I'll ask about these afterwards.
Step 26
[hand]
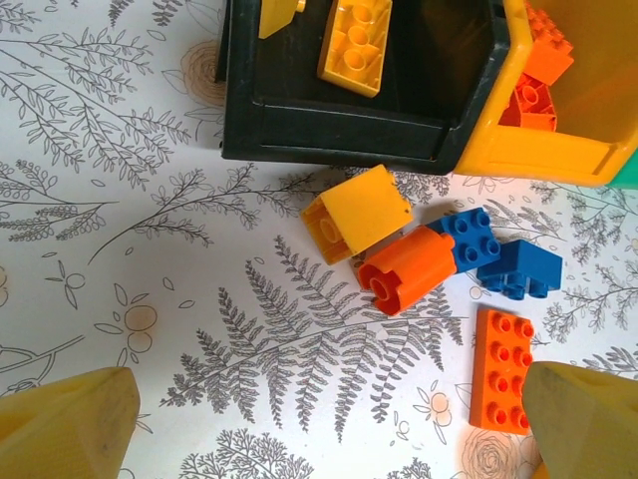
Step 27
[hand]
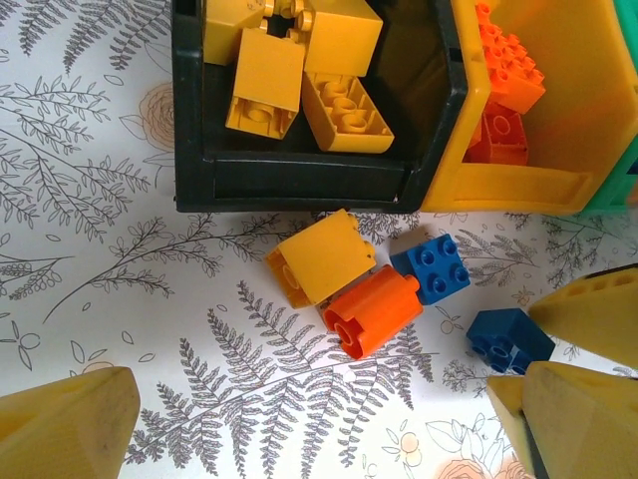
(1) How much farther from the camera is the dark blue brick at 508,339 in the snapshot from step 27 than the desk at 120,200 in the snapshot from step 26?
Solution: 3.1 cm
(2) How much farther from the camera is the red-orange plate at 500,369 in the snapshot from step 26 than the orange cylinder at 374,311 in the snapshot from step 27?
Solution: 3.0 cm
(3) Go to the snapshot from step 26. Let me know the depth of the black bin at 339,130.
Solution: about 17.7 cm
